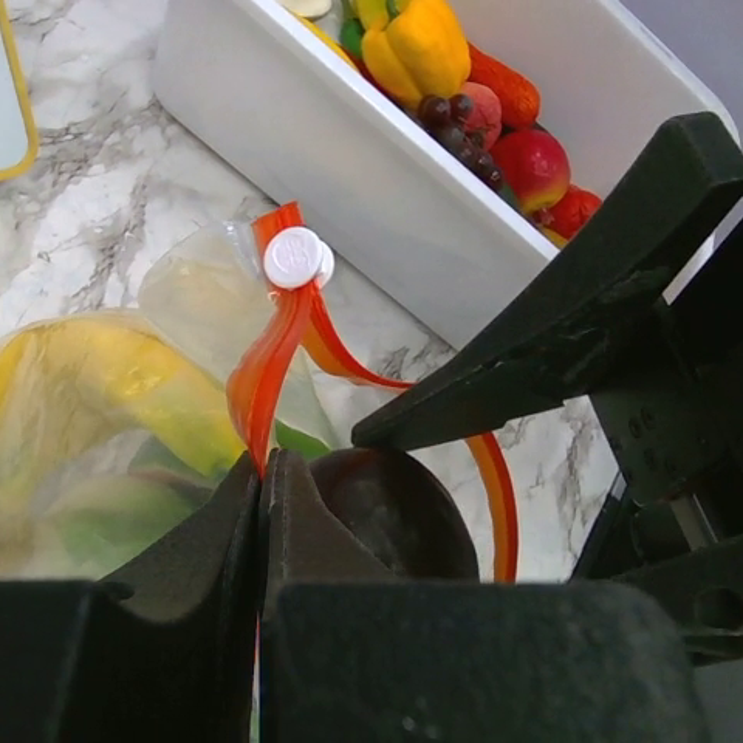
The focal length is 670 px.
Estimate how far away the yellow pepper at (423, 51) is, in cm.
53.9
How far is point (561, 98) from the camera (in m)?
0.603
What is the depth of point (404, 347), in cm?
50.9
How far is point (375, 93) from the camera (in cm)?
37.2
